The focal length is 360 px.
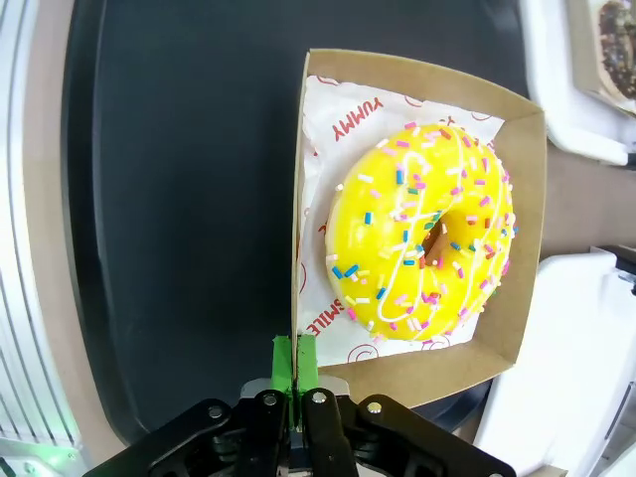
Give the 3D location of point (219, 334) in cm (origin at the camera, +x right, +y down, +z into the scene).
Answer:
(-5.5, 4.9, 18.9)

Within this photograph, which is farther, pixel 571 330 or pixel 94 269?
pixel 571 330

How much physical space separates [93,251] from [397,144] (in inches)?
6.12

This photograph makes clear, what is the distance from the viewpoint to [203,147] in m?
0.168

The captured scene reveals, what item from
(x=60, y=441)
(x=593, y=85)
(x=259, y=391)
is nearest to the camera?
(x=259, y=391)

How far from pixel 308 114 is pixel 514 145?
108mm

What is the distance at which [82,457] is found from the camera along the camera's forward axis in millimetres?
323

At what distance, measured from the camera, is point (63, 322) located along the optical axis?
163 mm

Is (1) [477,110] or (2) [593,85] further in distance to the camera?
(2) [593,85]

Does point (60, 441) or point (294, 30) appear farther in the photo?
point (60, 441)

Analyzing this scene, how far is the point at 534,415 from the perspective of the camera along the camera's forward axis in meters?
0.277

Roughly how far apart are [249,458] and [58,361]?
16.6 centimetres

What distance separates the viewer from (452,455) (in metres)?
0.082

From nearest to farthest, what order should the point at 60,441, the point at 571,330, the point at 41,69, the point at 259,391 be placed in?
1. the point at 259,391
2. the point at 41,69
3. the point at 571,330
4. the point at 60,441

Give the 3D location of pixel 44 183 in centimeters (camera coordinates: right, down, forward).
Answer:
(-14.3, -3.3, 14.7)

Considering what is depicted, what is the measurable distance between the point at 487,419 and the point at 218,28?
31.1 centimetres

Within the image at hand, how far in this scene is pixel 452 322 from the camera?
140 millimetres

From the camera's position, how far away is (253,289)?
0.620 ft

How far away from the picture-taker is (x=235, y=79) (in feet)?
0.539

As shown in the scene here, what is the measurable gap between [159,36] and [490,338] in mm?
243

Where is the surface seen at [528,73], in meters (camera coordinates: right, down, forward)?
(0.132, -0.109, 0.181)

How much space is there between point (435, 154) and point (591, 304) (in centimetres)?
27.8

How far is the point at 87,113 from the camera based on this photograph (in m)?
0.147
